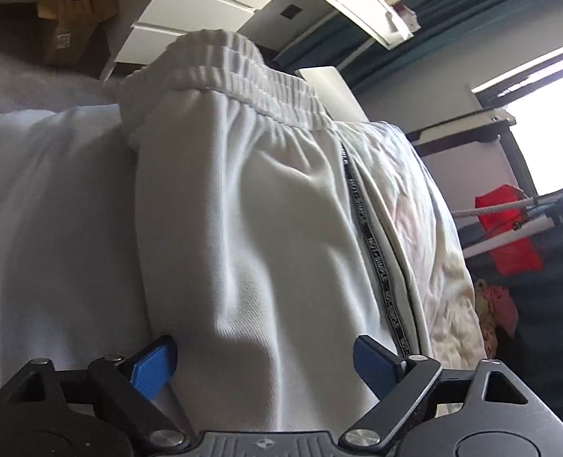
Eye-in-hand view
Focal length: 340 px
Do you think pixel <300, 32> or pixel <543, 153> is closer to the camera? Pixel <543, 153>
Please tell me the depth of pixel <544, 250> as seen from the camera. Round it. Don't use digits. One hundred thirty centimetres
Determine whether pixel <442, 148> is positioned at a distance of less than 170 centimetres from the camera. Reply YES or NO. YES
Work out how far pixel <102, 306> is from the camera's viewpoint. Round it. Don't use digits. Fifteen centimetres
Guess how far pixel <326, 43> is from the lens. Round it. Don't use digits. One hundred seventy-one centimetres
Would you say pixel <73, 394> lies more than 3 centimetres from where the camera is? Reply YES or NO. YES
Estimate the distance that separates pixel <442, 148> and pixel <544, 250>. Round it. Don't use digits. Ninety-four centimetres
